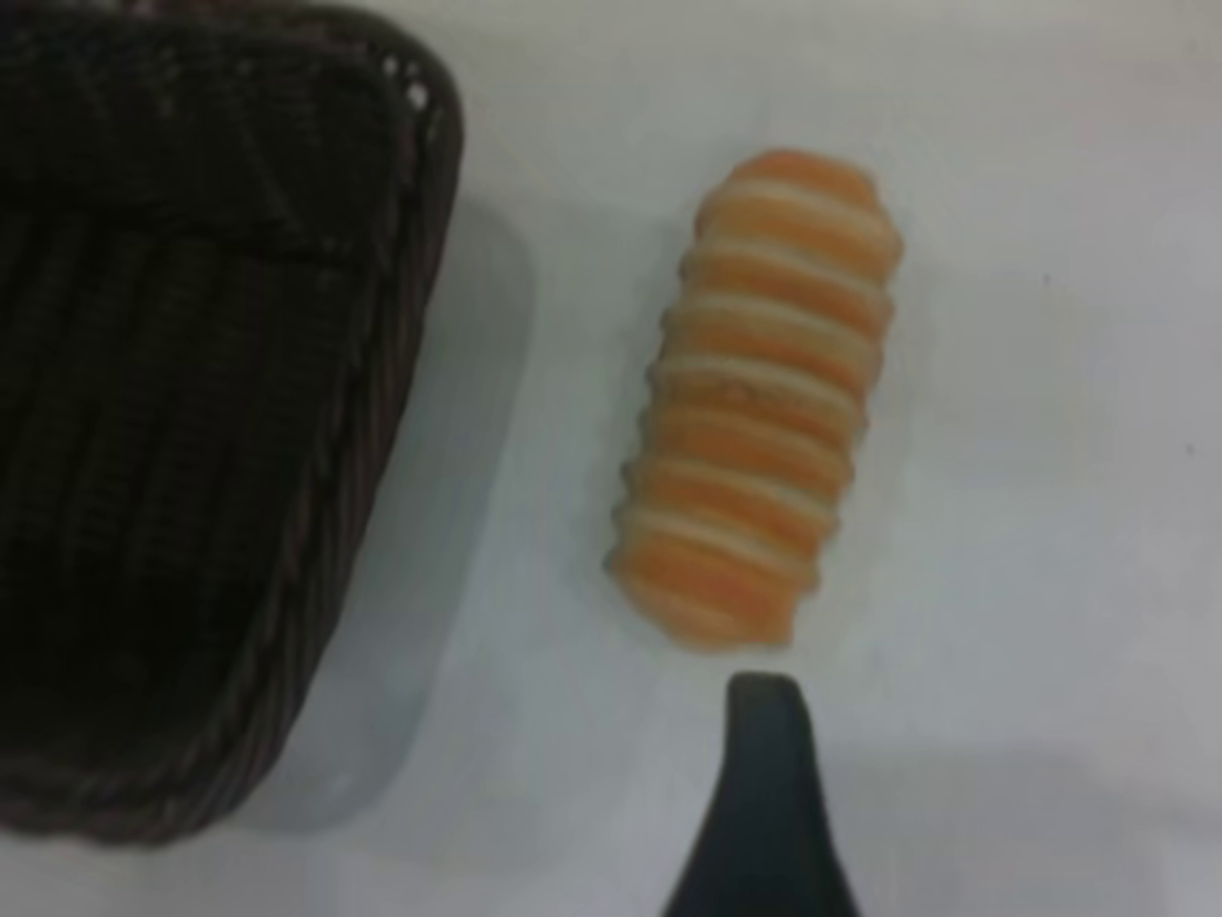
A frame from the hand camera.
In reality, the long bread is 0.061m wide.
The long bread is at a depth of 0.316m.
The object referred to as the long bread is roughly 0.150m long.
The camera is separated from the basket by 0.269m.
